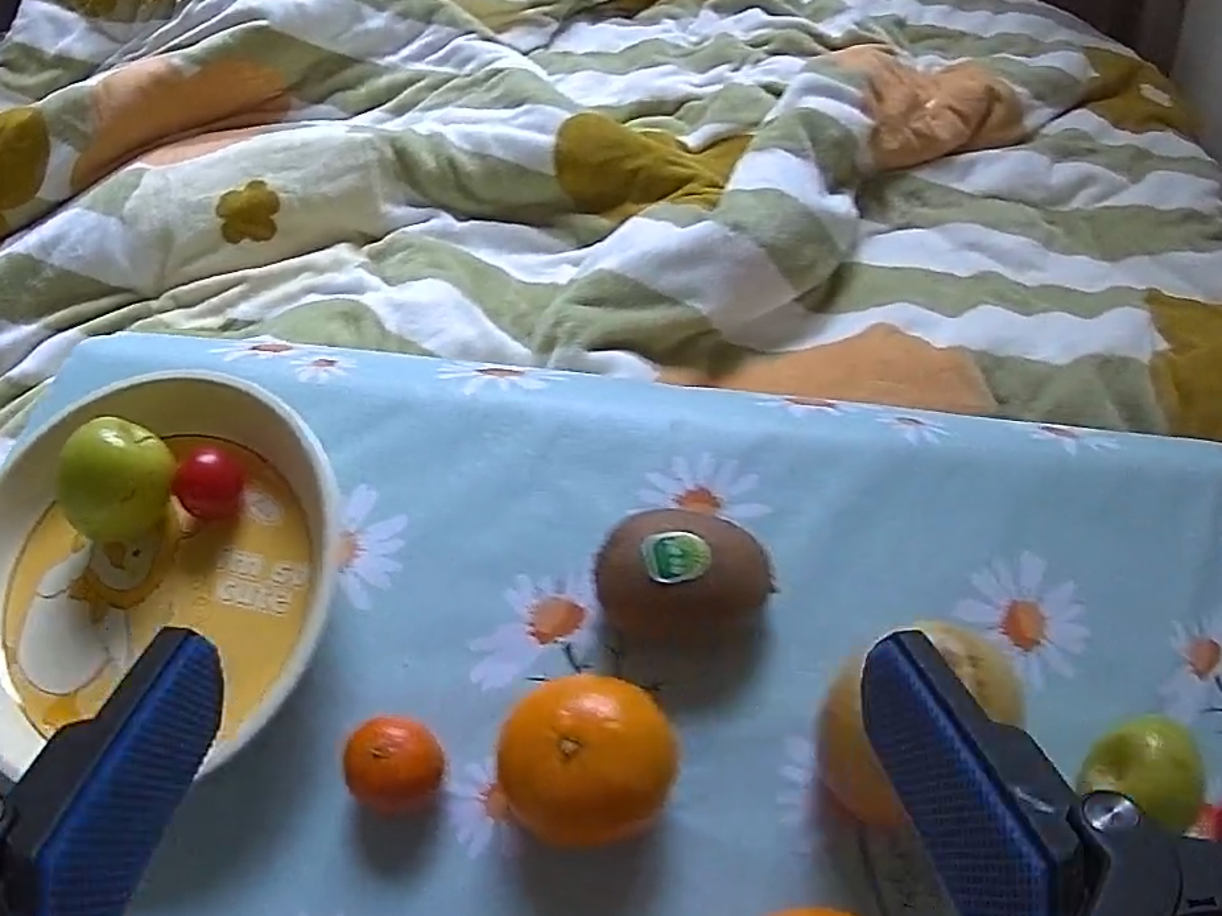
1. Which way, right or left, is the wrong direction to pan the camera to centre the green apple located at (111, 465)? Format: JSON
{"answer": "right"}
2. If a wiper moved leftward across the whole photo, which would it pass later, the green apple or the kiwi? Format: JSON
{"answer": "the green apple"}
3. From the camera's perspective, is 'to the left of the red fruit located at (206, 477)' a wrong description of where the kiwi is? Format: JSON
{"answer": "yes"}
